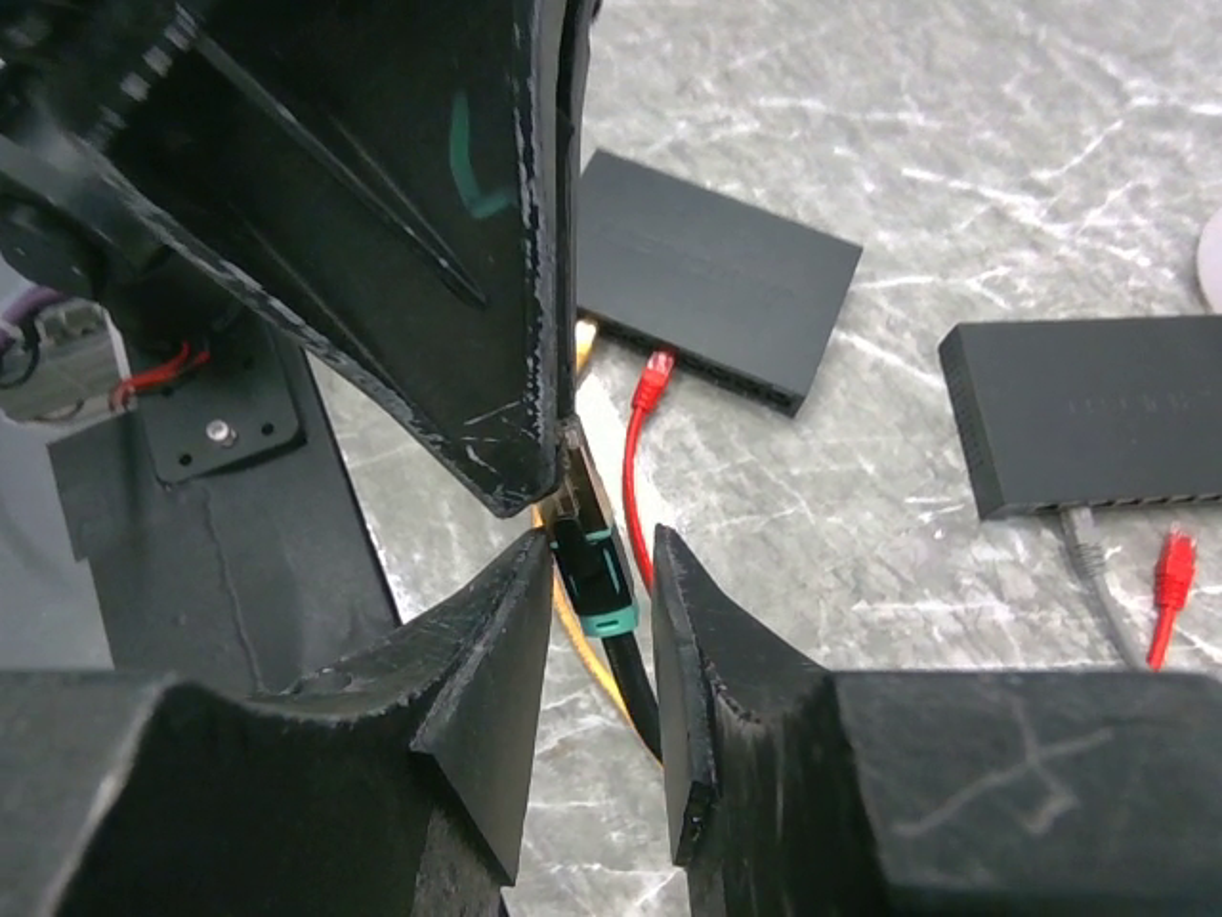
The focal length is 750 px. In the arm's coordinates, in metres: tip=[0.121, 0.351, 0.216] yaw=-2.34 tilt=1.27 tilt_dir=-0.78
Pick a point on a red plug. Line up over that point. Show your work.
Red plug: at (1177, 564)
Spot straight below the gripper: (599, 548)
Gap right in the picture ≈ 0.277 m
Gap up in the picture ≈ 0.051 m (measured in the arm's xy plane; from this camera angle, the point appears below the landing spot)
Picture right, in the arm's axes = (cos(yaw), sin(yaw)) = (cos(-2.34), sin(-2.34)) = (-0.696, -0.718)
Picture up, in the arm's axes = (-sin(yaw), cos(yaw)) = (0.718, -0.696)
Move = gap right × picture right + gap up × picture up = 0.277 × (-0.696, -0.718) + 0.051 × (0.718, -0.696) = (-0.156, -0.234) m
Goal = tip + move = (0.121, 0.351) + (-0.156, -0.234) = (-0.035, 0.117) m
Length of the move = √((-0.156)² + (-0.234)²) = 0.281 m
Already lined up (within 0.02 m)? 0.281 ≥ 0.02, so no
